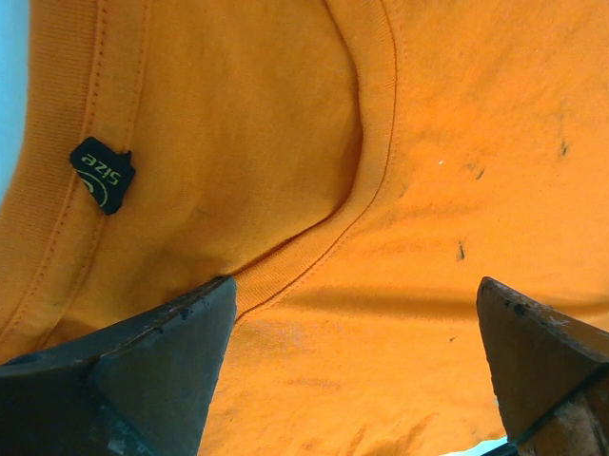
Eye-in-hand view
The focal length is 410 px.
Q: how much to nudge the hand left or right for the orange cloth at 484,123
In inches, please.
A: Right: 2.3 in
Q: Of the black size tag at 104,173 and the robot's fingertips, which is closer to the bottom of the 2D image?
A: The robot's fingertips
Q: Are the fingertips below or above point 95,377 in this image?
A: Above
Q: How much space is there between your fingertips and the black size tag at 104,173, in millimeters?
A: Approximately 85 mm
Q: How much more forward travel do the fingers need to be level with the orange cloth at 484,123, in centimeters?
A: Approximately 7.0 cm
